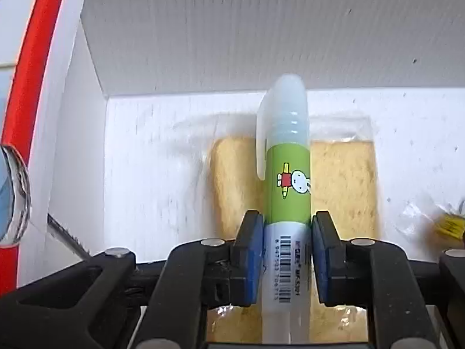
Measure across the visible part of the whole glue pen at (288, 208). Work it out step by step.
True span ≈ 1.7 cm
Edge pixels: (264, 209), (310, 208)
Span in pixels = √((310 − 264)² + (209 − 208)²) = 46 px
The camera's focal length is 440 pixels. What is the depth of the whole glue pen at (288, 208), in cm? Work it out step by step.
Depth = focal length × true span ÷ span in pixels = 440 × 1.7 ÷ 46 = 16.3 cm
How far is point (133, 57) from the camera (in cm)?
21.2
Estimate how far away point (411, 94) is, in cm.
27.0
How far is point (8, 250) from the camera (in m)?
0.09
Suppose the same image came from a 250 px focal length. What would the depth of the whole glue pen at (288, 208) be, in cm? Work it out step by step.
Depth = focal length × true span ÷ span in pixels = 250 × 1.7 ÷ 46 = 9.2 cm
